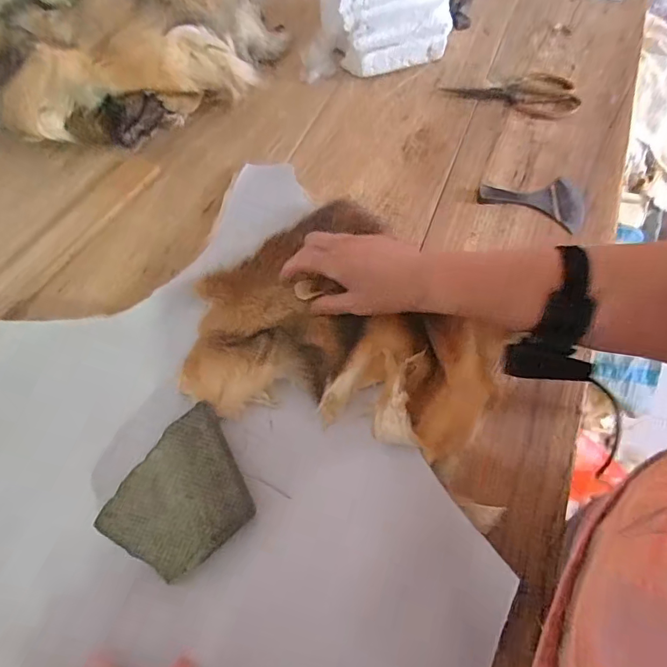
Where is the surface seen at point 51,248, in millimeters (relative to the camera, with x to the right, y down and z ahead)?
(-346, -105, 529)

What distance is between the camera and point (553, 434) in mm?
408

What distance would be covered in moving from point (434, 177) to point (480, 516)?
0.415 meters

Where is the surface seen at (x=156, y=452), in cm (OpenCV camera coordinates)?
(-15.7, 10.5, 38.2)

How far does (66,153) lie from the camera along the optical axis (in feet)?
1.912

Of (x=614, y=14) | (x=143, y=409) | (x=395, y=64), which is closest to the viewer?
(x=143, y=409)

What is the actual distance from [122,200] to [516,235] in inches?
19.70

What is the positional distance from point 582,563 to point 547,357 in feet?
0.569

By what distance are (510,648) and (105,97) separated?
2.431 ft

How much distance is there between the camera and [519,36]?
697 mm

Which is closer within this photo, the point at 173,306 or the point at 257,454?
the point at 257,454

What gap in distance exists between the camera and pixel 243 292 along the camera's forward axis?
465 millimetres

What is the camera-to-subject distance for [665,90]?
1.022 meters

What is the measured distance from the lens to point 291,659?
33.5cm

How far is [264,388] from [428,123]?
442mm

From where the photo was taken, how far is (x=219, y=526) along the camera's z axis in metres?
0.353

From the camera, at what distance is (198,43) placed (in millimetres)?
574

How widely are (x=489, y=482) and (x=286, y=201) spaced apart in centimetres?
39.0

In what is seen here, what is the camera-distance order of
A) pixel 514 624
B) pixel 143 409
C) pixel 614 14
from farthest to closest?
pixel 614 14, pixel 143 409, pixel 514 624

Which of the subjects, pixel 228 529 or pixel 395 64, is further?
pixel 395 64

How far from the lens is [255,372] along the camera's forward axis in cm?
42.7

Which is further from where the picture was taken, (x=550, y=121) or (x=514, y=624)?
(x=550, y=121)

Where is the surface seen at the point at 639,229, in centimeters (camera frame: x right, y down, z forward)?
(80.4, -27.2, 113.0)
